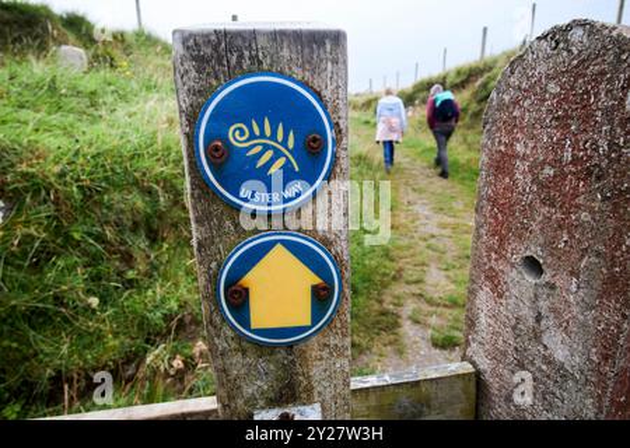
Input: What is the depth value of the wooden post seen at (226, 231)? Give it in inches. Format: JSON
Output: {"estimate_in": 12.9}
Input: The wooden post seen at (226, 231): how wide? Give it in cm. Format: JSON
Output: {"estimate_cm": 10.7}
